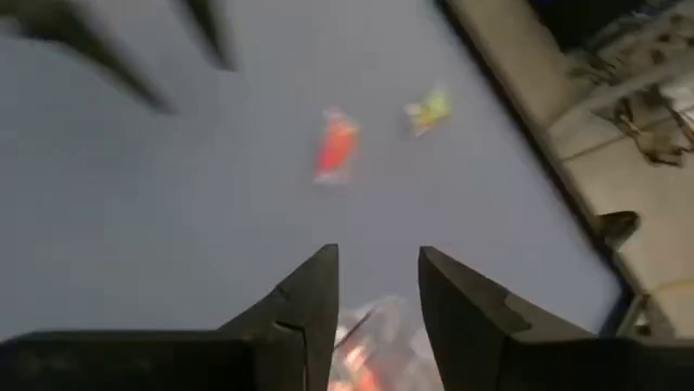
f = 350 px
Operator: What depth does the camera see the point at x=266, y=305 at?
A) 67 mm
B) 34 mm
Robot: A) 67 mm
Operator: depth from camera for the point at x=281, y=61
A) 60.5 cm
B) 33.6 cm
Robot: B) 33.6 cm
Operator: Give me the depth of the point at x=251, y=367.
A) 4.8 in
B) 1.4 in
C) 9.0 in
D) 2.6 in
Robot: B) 1.4 in
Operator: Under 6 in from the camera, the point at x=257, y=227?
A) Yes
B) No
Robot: B) No
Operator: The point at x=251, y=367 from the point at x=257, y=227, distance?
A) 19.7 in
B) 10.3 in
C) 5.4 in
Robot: B) 10.3 in
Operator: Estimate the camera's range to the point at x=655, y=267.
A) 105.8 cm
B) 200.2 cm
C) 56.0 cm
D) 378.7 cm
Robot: B) 200.2 cm
